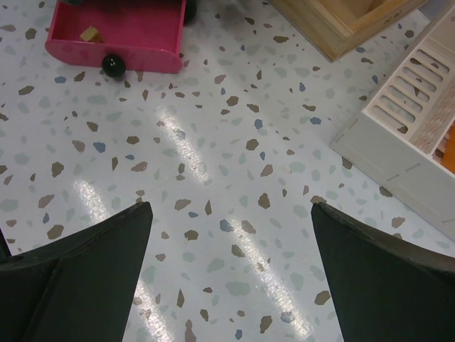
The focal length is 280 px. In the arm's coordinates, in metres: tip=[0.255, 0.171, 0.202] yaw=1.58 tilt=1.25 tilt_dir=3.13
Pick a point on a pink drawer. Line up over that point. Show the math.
Pink drawer: pixel (114, 36)
Where the gripper would land: (221, 250)
Offset right in the image ≈ -0.163 m
Offset up in the image ≈ 0.300 m
Image right, in the arm's axes = (cos(yaw), sin(yaw)) = (cos(1.58), sin(1.58)) = (-0.009, 1.000)
Image up, in the arm's axes = (-sin(yaw), cos(yaw)) = (-1.000, -0.009)
Move = offset right × image right + offset up × image up = -0.163 × (-0.009, 1.000) + 0.300 × (-1.000, -0.009) = (-0.299, -0.166) m
Target = tip + move = (0.255, 0.171) + (-0.299, -0.166) = (-0.044, 0.005) m
Distance to move = √((-0.299)² + (-0.166)²) = 0.342 m
Lined up before the move (within 0.02 m)? 0.342 ≥ 0.02, so no
